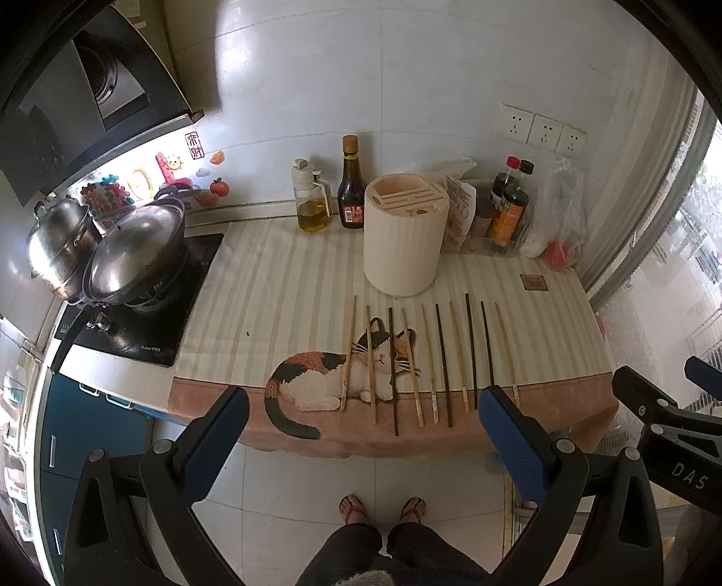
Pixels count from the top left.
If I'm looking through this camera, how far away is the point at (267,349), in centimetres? 49.4 centimetres
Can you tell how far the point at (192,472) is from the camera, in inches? 2.5 inches
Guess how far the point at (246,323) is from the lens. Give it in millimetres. 525 millimetres
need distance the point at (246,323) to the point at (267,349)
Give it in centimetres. 8.0 centimetres
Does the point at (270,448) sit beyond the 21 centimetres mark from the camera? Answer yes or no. Yes
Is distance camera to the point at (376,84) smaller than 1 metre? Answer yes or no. Yes
